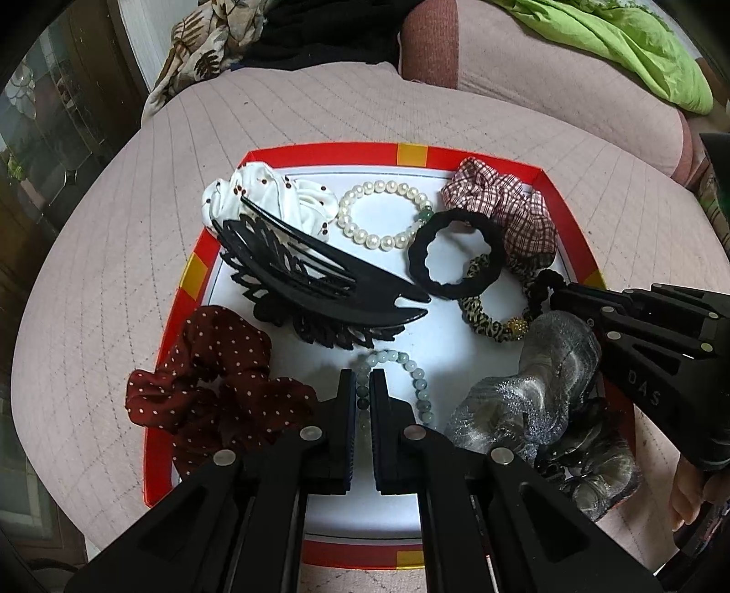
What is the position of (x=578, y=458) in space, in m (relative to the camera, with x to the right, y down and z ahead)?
(0.089, 0.063, 0.078)

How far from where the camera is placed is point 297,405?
0.115m

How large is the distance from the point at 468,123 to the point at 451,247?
8.98 inches

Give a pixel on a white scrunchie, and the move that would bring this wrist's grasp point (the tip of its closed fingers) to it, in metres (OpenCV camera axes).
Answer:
[274, 200], offset (-0.047, -0.092, 0.007)

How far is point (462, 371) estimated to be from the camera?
0.456 ft

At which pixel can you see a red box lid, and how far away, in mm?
(320,153), 205 mm

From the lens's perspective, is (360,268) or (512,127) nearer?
(360,268)

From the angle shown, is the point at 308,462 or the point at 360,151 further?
the point at 360,151

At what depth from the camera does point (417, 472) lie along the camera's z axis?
63 millimetres

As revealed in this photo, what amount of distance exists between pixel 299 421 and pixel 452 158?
0.219 m

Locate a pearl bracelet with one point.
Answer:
(382, 215)

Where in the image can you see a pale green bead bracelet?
(418, 376)

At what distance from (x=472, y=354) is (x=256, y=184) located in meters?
0.149

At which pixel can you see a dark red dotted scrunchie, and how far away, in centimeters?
[215,379], 11.7 centimeters

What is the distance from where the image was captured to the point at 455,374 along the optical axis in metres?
0.139

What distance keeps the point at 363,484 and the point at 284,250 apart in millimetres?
121

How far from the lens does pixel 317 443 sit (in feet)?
0.232

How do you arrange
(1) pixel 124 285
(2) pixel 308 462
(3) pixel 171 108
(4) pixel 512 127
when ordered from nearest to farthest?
1. (2) pixel 308 462
2. (1) pixel 124 285
3. (4) pixel 512 127
4. (3) pixel 171 108

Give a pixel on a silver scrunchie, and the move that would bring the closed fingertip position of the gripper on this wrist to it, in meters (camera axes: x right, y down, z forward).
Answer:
(538, 387), offset (0.064, -0.005, -0.045)

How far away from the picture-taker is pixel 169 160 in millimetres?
270

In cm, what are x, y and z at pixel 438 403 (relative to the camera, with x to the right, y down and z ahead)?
(3.8, 4.9, 13.2)

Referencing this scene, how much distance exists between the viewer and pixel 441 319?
15.3 cm

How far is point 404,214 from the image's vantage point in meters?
0.192
